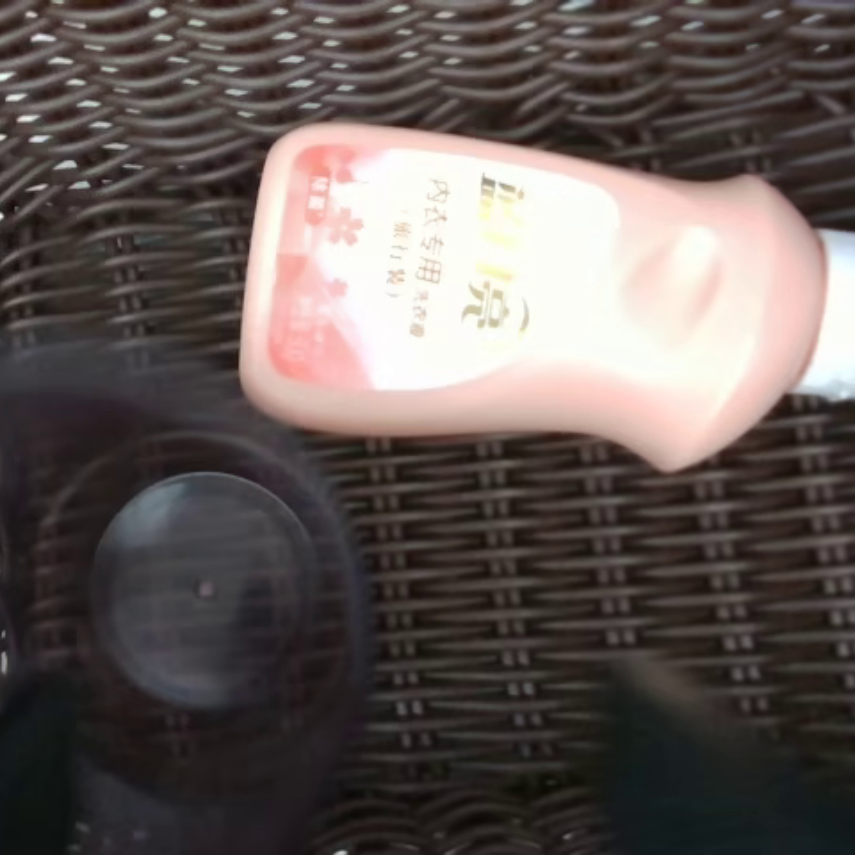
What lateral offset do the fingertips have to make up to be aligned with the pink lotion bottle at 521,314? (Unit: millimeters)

30 millimeters to the right

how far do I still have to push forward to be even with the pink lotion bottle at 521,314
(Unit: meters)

0.063 meters

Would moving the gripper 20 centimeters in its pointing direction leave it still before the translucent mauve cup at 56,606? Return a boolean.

False

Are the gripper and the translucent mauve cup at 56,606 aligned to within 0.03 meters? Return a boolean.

False

